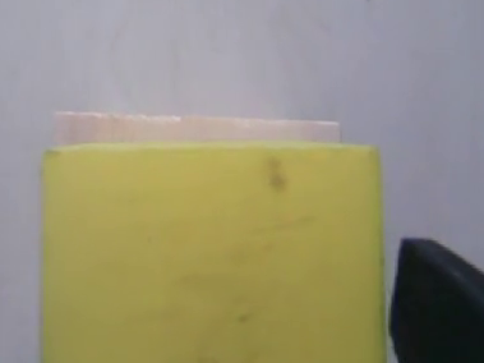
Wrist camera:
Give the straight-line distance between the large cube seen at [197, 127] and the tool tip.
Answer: approx. 61 mm
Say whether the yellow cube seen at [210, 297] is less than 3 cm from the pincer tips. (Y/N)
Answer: Y
